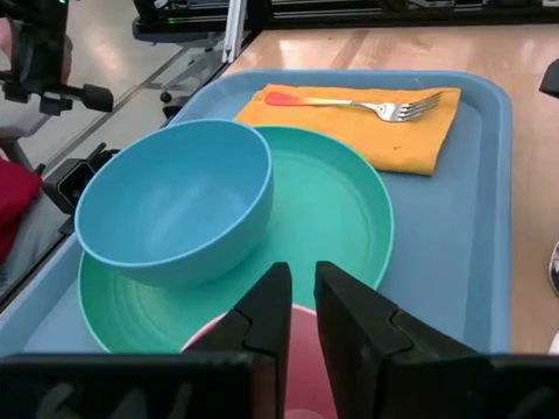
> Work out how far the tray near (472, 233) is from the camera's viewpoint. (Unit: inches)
Roughly 11.6 inches.
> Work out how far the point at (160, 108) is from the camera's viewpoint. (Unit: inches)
Roughly 88.9 inches.
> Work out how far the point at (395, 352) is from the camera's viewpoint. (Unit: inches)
Roughly 2.3 inches.
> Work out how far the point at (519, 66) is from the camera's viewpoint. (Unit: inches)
Roughly 17.1 inches.
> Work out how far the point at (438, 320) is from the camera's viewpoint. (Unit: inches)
Roughly 9.9 inches.
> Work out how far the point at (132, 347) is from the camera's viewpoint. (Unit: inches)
Roughly 9.9 inches.
